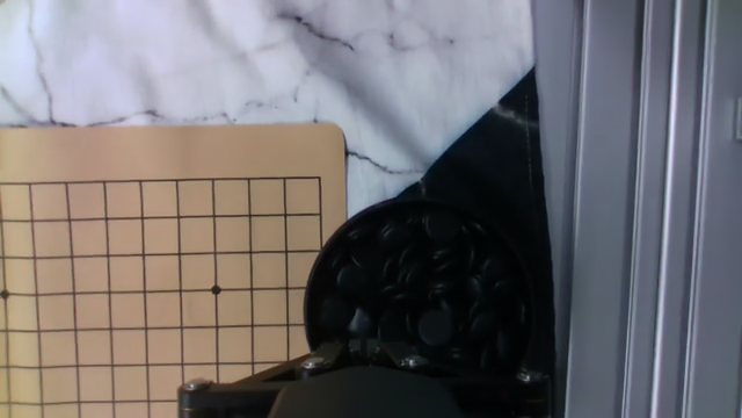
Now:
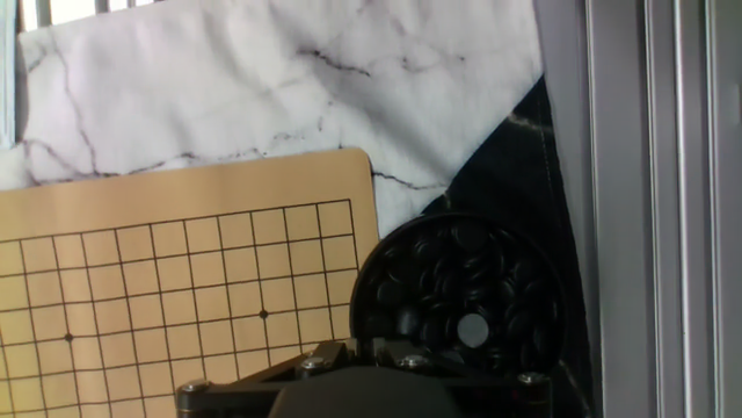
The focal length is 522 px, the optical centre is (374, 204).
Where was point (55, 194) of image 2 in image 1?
[4, 139]
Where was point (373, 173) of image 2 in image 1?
[347, 152]
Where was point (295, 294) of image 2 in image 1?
[251, 272]
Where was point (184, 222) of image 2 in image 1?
[141, 183]
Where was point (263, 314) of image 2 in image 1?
[216, 289]
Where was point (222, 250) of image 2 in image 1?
[178, 217]
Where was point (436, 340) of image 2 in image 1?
[396, 333]
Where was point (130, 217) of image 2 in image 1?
[84, 173]
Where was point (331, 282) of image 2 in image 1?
[290, 263]
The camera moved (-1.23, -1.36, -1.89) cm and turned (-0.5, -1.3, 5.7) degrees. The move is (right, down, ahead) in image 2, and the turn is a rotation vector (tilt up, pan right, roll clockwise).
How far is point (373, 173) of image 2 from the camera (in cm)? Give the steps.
Same point in image 1: (347, 152)
Lens distortion: small
With the camera's turn undone = (347, 152) rotated by (0.5, 1.3, -5.7) degrees = (354, 150)
Parallax in y = 150 - 173 = -23 px
Pixels from centre = 150 - 204 = -54 px
Depth = (focal length * move down - pixels from centre * move ahead) / parallax = (522 * (-1.36) - (-54) * (-1.89)) / (-23) = (-709.92 - 102.06) / (-23) = -811.98 / (-23) = 35.3 cm
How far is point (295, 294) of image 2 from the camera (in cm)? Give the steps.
Same point in image 1: (251, 272)
Lens distortion: small
With the camera's turn undone = (251, 272) rotated by (0.5, 1.3, -5.7) degrees = (271, 278)
Parallax in x = 271 - 295 = -24 px
Pixels from centre = 271 - 374 = -103 px
Depth = (focal length * move right - pixels from centre * move ahead) / parallax = (522 * (-1.23) - (-103) * (-1.89)) / (-24) = (-642.06 - 194.67) / (-24) = -836.73 / (-24) = 34.9 cm
